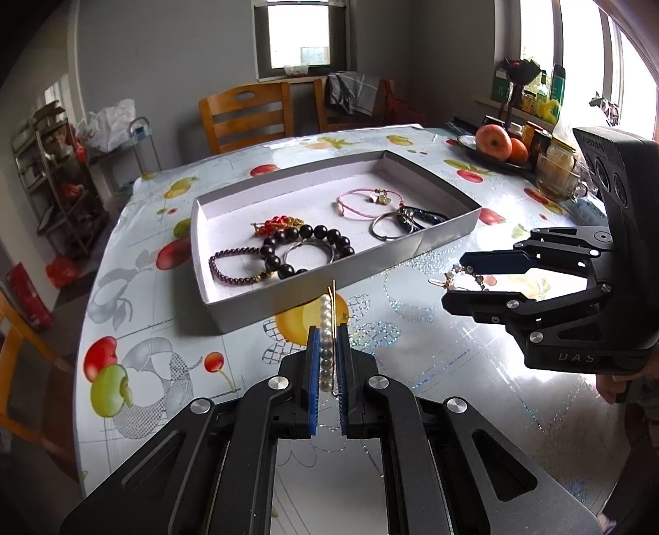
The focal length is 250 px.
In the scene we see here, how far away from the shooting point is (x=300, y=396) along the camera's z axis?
7.6 cm

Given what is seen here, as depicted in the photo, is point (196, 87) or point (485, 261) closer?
point (485, 261)

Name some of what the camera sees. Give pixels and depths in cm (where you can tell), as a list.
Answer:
- black bead bracelet (307,243)
- pearl hair clip (326,329): 12.8 cm
- grey tray (313,284): 19.2 cm
- pink cord bracelet (367,202)
- purple bead bracelet (231,268)

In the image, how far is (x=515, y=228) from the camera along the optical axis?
281 millimetres

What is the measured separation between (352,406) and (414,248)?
181 millimetres

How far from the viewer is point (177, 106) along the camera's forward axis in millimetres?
849

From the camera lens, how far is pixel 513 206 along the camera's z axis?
1.068 ft

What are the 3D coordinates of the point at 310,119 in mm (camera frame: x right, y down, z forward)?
(-100, -781, 1134)

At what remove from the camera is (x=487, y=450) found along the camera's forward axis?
0.159 feet

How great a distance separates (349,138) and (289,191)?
0.302 meters

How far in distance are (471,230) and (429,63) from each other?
1346 mm

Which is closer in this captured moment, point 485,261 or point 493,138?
point 485,261

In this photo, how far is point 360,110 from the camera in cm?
104.8

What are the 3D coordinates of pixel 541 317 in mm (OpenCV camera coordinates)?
(106, 23, 93)

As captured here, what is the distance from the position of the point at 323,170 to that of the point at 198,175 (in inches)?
10.59

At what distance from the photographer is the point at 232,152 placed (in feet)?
1.622

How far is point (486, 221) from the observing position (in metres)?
0.291
